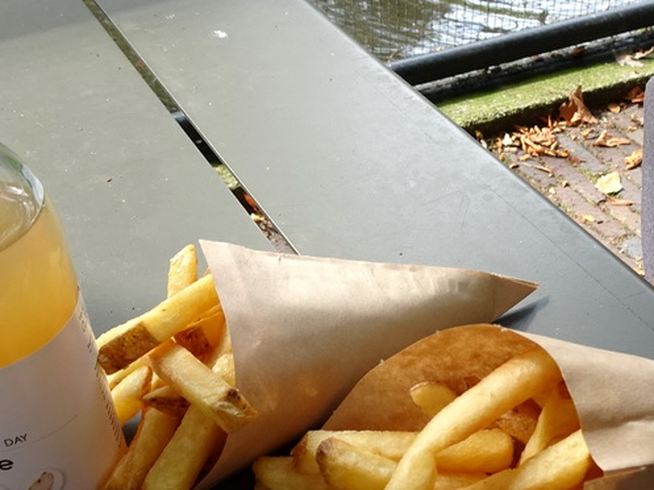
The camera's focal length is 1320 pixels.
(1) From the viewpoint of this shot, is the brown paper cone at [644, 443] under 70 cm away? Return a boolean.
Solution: True
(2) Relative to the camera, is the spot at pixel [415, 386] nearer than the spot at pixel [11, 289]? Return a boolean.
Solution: False
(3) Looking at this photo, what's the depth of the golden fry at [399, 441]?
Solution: Roughly 37.6 cm.
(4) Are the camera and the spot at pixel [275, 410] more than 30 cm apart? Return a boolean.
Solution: True
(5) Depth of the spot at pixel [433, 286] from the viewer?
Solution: Roughly 43.2 cm.
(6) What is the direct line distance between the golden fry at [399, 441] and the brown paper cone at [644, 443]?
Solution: Roughly 7.1 cm.
